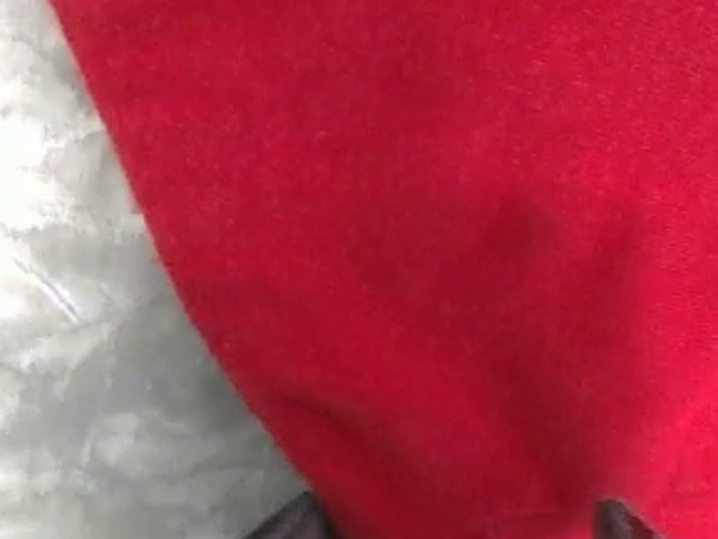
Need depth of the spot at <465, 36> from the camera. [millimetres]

123

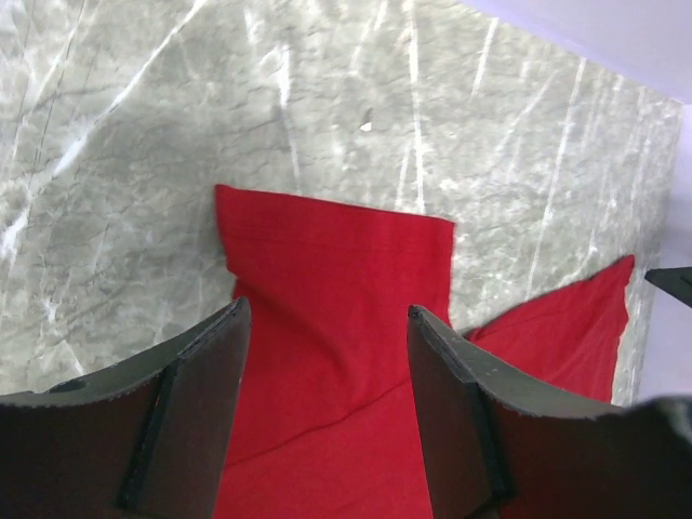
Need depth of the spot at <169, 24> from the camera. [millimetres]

187

